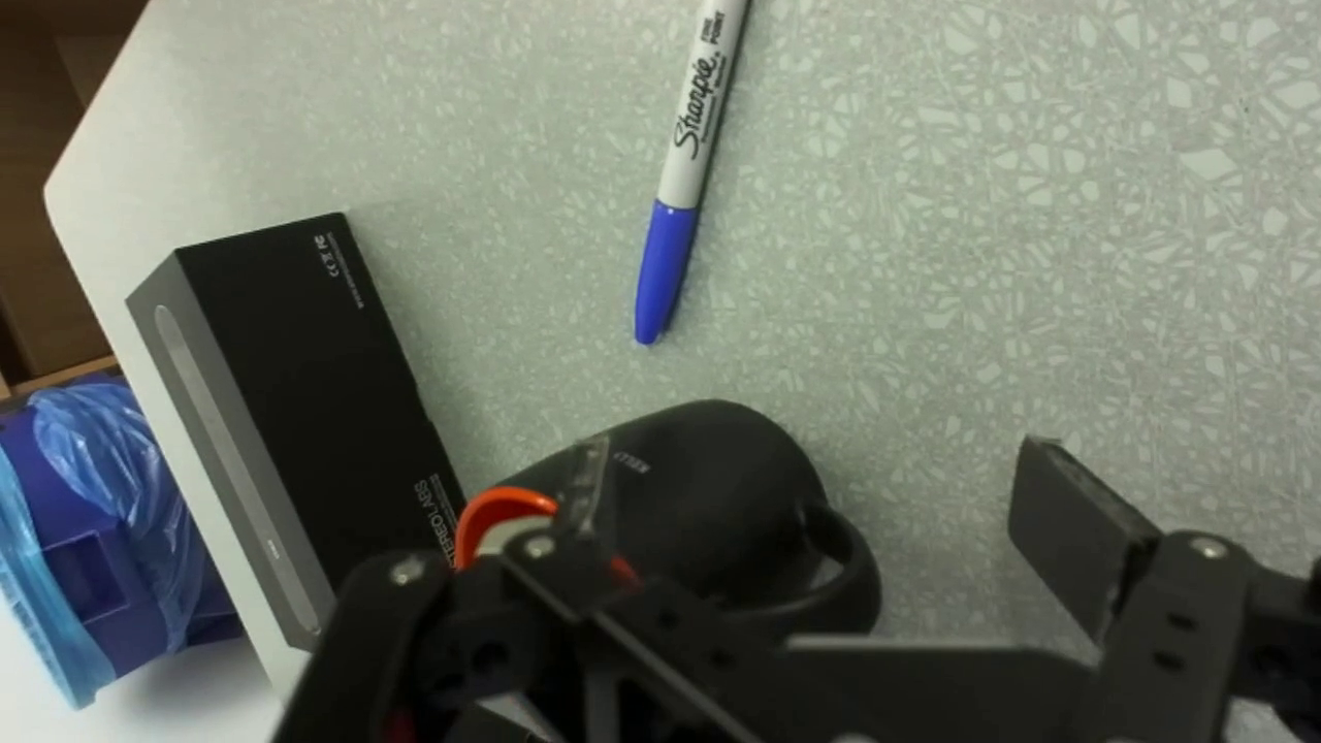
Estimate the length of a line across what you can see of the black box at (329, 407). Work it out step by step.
True size ~ 11.6 cm
Endpoints: (205, 467), (409, 370)
Size in pixels = sqrt((409 - 205)**2 + (467 - 370)**2) = 226 px
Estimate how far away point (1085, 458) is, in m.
0.185
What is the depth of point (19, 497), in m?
1.297
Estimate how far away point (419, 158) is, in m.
0.311
